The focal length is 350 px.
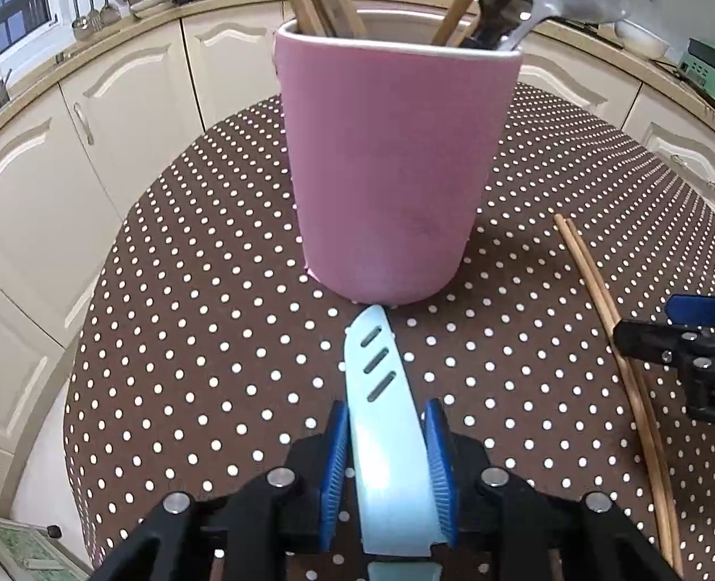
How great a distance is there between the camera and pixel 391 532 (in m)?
0.087

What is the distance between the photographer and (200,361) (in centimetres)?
13.3

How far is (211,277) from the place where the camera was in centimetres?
15.8

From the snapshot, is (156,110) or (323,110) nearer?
(323,110)

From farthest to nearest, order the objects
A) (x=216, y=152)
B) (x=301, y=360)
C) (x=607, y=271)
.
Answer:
1. (x=216, y=152)
2. (x=607, y=271)
3. (x=301, y=360)

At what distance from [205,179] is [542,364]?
0.221 m

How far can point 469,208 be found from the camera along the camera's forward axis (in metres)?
0.116

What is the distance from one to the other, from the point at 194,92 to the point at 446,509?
1239 millimetres

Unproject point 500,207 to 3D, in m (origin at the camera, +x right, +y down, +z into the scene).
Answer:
(0.083, -0.050, 0.188)

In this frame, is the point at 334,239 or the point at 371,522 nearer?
the point at 371,522

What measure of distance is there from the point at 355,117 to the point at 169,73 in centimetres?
110.1

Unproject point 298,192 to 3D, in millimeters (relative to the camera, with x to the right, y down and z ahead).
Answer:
(-21, -35, 119)

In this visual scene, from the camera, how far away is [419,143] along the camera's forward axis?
0.275 feet

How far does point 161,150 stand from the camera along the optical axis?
35.98 inches

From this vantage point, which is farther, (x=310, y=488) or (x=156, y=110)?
(x=156, y=110)

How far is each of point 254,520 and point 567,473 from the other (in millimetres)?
114

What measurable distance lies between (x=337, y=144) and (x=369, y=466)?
9.6 cm

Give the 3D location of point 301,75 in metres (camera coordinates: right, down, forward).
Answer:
(-0.015, -0.057, 0.077)

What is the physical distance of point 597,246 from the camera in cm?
17.4

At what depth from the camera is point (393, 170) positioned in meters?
0.091

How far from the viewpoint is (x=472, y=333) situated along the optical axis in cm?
13.9

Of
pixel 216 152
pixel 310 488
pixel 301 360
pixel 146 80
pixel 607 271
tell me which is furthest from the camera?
pixel 146 80

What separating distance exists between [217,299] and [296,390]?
0.193 ft
